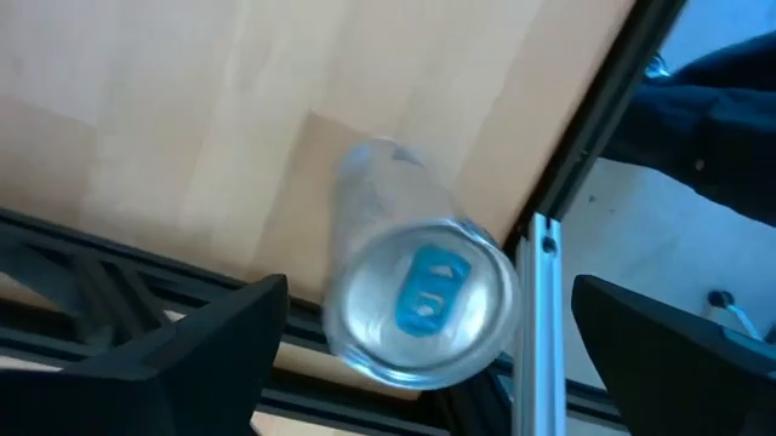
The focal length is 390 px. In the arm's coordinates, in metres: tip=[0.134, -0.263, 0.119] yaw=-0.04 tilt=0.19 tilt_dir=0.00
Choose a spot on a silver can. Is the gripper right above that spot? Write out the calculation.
Silver can: pixel (421, 308)
Where the gripper would land: (427, 290)
Offset right in the image ≈ -0.002 m
Offset up in the image ≈ -0.006 m
Image right, in the arm's axes = (cos(yaw), sin(yaw)) = (cos(-0.04), sin(-0.04)) = (0.999, -0.040)
Image up, in the arm's axes = (-sin(yaw), cos(yaw)) = (0.040, 0.999)
Move = offset right × image right + offset up × image up = -0.002 × (0.999, -0.040) + (-0.006) × (0.040, 0.999) = (-0.002, -0.006) m
Goal = tip + move = (0.134, -0.263) + (-0.002, -0.006) = (0.132, -0.269) m
Distance to move = √((-0.002)² + (-0.006)²) = 0.006 m
Lined up (within 0.02 m)? 0.006 < 0.02, so yes
